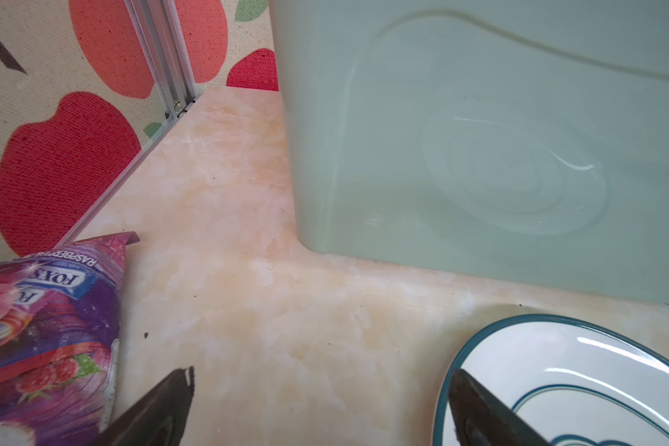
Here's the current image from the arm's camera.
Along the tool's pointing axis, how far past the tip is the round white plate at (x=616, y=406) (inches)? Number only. 1.2
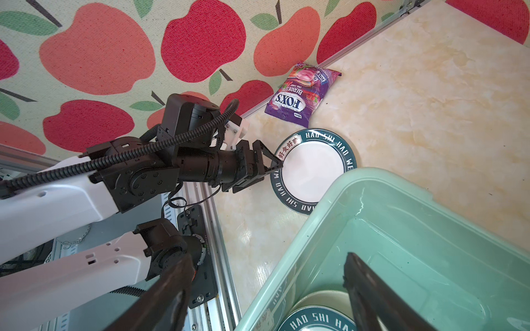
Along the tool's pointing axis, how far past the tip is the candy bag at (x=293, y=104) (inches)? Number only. 15.9
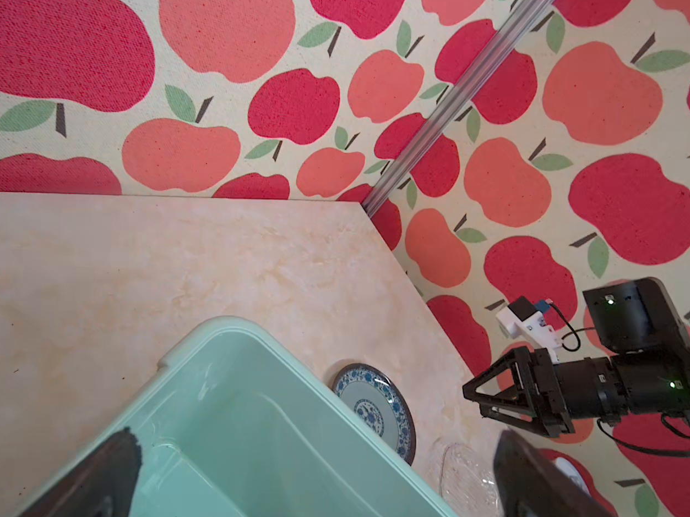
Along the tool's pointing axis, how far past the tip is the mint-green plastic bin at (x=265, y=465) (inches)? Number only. 6.1
